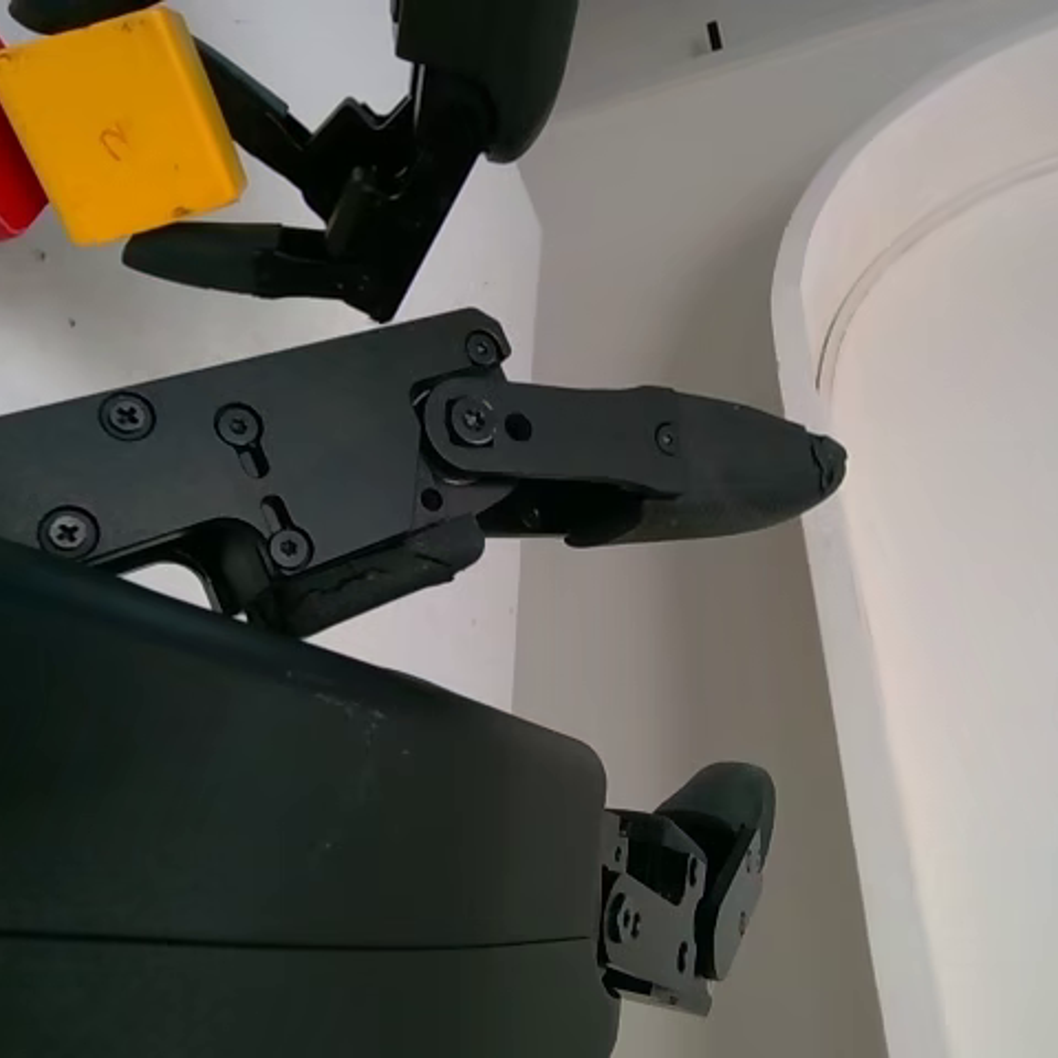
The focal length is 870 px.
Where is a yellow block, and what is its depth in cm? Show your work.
Position in the image: (111, 104)
Opposite edges: (31, 158), (210, 91)
Apparent size = √((210 - 31)² + (158 - 91)²) = 191 px
Actual size ≈ 5.0 cm
Distance from the camera = focal length × actual size / apparent size = 870 × 5.0 / 191 = 22.8 cm
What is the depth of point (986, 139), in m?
0.770
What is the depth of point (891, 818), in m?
0.410
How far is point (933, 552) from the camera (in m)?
0.615
